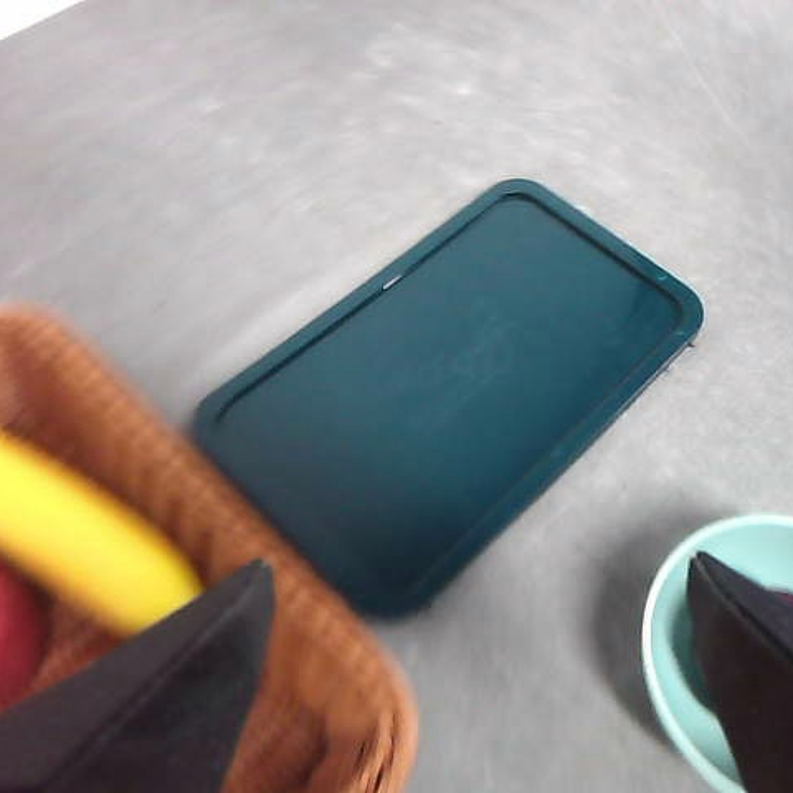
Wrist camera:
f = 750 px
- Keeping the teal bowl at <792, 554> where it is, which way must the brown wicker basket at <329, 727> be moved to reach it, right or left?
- Right
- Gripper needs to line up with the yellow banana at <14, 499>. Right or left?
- Left
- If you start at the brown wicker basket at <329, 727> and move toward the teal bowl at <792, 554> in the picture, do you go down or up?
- Up
